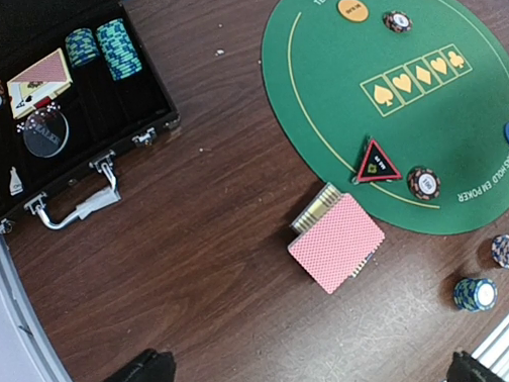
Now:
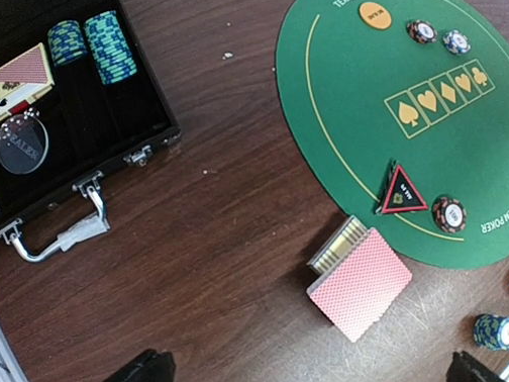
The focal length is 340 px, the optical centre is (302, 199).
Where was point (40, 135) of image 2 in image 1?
[62, 124]
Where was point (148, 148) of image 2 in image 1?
[153, 130]
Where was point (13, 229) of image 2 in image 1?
[38, 202]
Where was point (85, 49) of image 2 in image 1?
[97, 51]
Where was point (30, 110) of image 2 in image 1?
[52, 104]
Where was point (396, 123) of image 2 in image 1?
[371, 104]
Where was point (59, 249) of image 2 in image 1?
[77, 217]
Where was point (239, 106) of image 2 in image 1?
[230, 94]
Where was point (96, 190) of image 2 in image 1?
[109, 166]
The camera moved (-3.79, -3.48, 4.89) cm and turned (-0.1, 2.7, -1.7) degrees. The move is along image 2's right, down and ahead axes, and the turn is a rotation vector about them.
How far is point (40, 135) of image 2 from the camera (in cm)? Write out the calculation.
Same point in image 1: (62, 124)
Lens distortion: too large to triangulate
Depth ≈ 26.7 cm
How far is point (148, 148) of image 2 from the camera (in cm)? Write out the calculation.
Same point in image 1: (153, 130)
Lens distortion: too large to triangulate
Depth ≈ 28.6 cm
